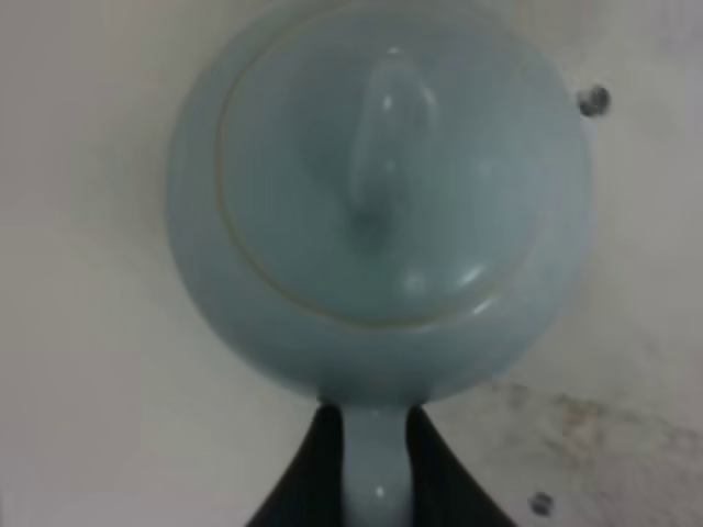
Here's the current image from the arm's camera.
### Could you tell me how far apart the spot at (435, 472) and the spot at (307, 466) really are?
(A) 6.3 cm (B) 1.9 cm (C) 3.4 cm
(B)

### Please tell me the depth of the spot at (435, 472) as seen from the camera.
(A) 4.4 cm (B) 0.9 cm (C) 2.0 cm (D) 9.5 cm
(D)

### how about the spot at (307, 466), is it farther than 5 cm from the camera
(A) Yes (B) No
(A)

